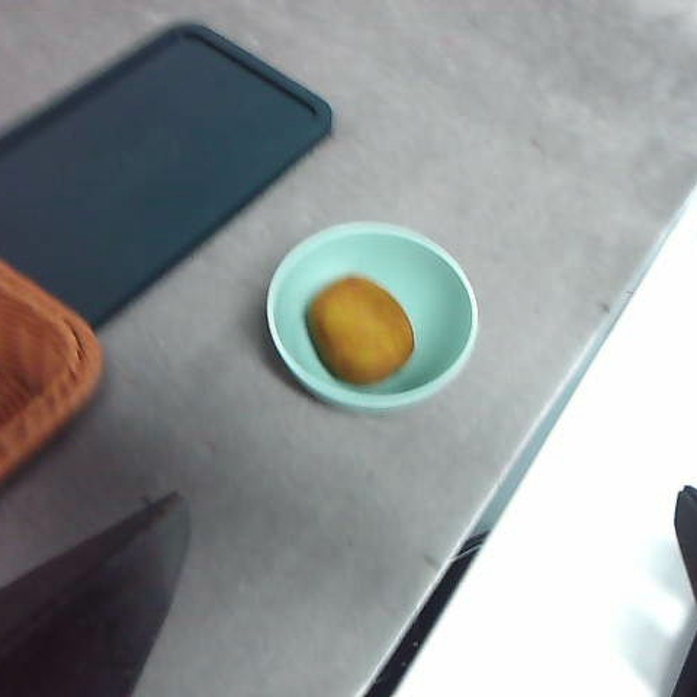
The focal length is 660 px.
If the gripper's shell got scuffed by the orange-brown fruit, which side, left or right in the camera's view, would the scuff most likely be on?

left

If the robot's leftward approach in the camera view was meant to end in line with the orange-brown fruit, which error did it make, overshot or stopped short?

stopped short

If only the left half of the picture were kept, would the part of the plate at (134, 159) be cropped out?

no

